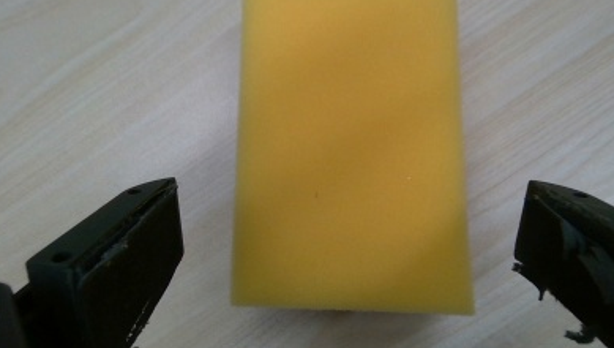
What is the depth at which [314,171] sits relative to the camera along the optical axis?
102 millimetres

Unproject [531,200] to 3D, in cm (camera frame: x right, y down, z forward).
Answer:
(5.4, 0.6, 8.1)

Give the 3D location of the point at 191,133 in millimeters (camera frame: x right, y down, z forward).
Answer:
(-48, -17, 143)

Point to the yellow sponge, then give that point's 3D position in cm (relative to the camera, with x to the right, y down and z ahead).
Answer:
(349,141), at (1.3, -1.0, 10.2)

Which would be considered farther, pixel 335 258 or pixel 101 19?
pixel 101 19

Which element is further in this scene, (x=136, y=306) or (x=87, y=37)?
(x=87, y=37)

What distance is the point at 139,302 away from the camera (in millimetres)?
72

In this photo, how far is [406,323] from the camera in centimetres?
12.3

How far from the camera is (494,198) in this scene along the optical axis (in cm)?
12.5

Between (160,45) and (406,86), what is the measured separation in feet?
0.358

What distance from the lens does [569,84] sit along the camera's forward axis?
127 mm

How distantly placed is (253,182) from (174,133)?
5.9 centimetres

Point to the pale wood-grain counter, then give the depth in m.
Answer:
(101, 84), 0.151 m

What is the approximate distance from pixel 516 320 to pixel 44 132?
0.204 meters

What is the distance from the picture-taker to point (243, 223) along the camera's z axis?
103mm

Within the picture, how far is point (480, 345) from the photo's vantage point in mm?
120

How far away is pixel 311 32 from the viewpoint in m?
0.107

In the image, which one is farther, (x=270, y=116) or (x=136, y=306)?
(x=270, y=116)
